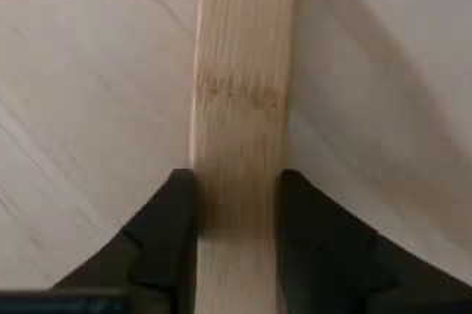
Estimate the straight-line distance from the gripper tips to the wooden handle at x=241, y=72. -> The gap is 1.2 inches.
